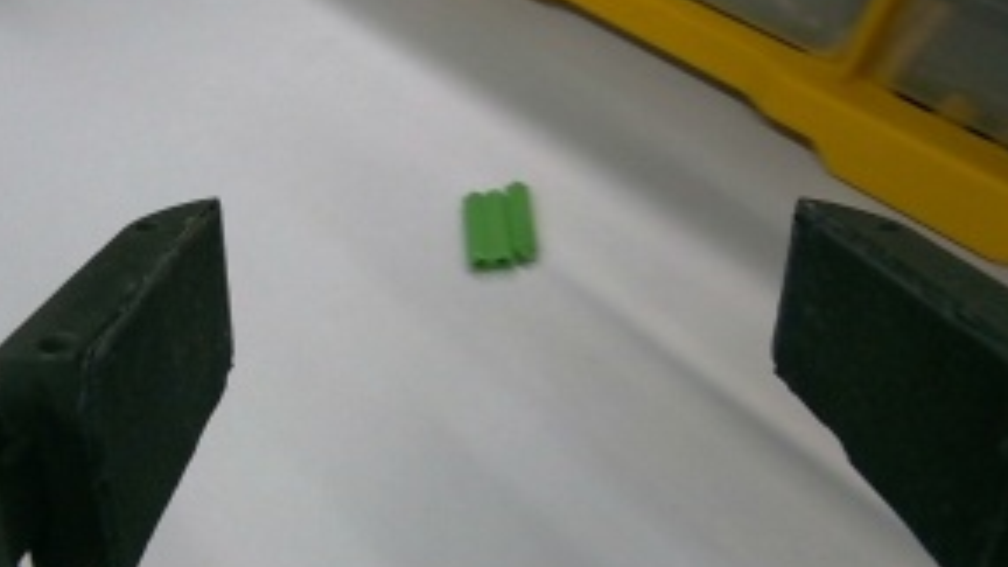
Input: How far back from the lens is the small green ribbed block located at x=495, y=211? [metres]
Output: Roughly 0.212 m.
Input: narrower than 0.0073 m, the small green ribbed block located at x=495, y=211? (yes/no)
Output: No.
